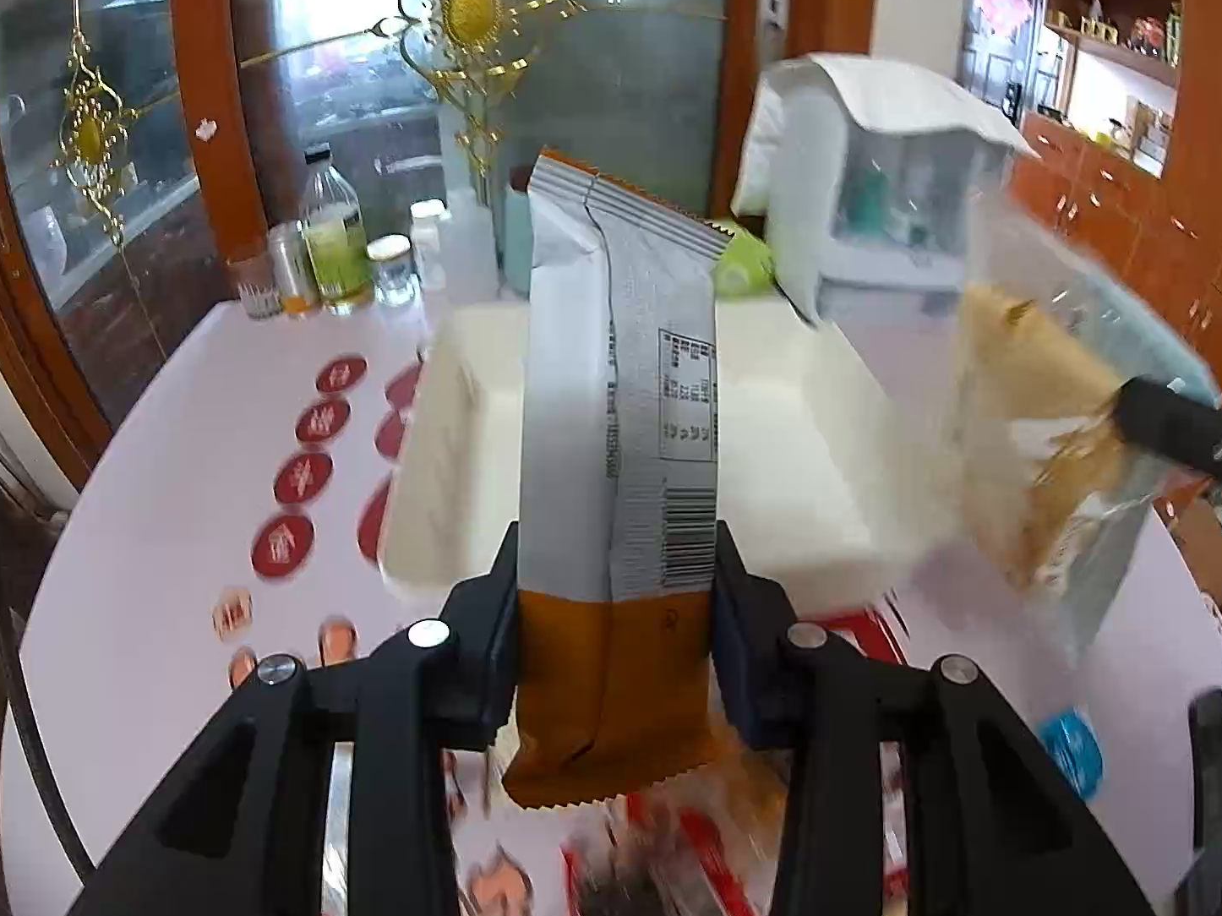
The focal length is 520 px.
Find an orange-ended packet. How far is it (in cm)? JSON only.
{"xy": [619, 388], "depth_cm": 9.3}
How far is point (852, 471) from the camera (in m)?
0.363
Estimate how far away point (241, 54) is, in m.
0.404
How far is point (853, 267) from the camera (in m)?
0.473
